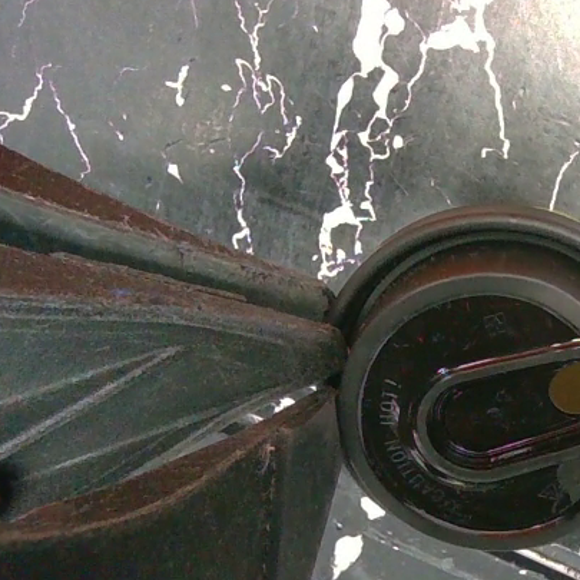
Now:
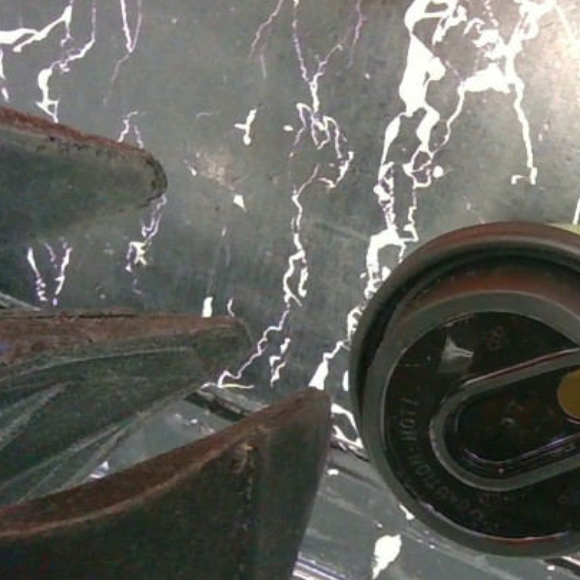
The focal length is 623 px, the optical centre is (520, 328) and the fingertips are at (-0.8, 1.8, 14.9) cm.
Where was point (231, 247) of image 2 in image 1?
[167, 222]
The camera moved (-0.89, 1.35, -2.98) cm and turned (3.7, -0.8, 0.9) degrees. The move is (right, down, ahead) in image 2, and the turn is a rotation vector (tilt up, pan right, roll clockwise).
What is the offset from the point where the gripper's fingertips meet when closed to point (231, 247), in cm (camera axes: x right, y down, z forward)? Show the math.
Same point in image 1: (167, 222)
Lens distortion: small
Without the rotation = (167, 222) rotated by (-3.7, 0.8, -0.9) degrees = (180, 269)
Parallax in x = 180 - 231 = -51 px
Pixels from centre = 180 - 520 = -340 px
Depth = (focal length × move right - pixels from centre × move ahead) / parallax = (623 × (-0.89) - (-340) × (-2.98)) / (-51) = (-554.47 - 1013.2) / (-51) = -1567.67 / (-51) = 30.7 cm
Right of the camera = (x - centre x) × depth / focal length = (231 - 520) × 30.7 / 623 = -14.2 cm
Down from the camera = (y - centre y) × depth / focal length = (247 - 328) × 30.7 / 623 = -4.0 cm
Offset = (right, down, depth) - fingertips = (-14.2, -4.0, 30.7) - (-0.8, 1.8, 14.9) = (-13.4, -5.8, 15.8) cm
Between the fingers? no
